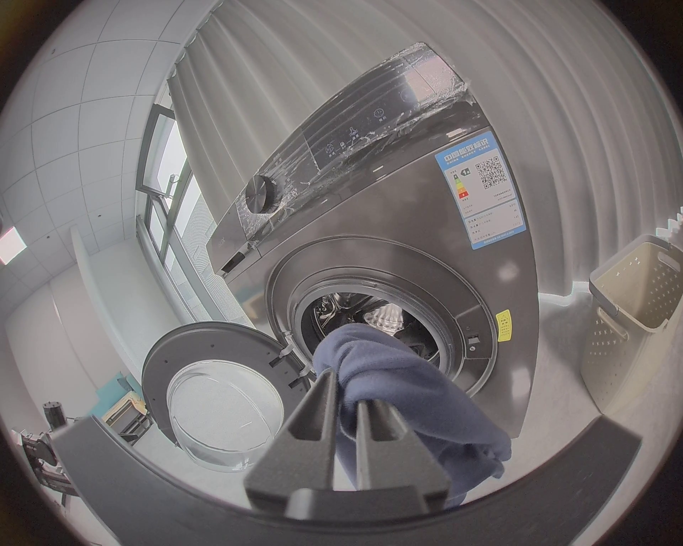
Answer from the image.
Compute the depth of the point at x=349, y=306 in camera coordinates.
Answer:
696 mm.
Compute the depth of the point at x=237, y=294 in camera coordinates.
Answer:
430 mm.
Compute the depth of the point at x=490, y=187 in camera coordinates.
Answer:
145 mm.
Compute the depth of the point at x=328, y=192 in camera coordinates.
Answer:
216 mm.
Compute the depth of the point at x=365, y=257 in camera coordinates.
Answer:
247 mm.
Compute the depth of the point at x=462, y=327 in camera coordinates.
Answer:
228 mm.
